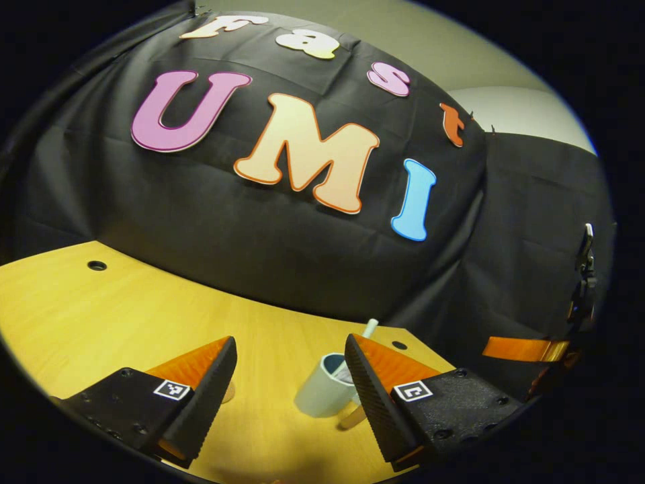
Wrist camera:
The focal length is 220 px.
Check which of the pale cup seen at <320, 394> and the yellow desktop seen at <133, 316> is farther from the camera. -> The yellow desktop
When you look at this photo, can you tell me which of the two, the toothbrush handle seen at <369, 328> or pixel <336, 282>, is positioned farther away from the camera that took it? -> Pixel <336, 282>
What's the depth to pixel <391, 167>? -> 59.9 centimeters
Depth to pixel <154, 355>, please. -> 18.8 centimeters
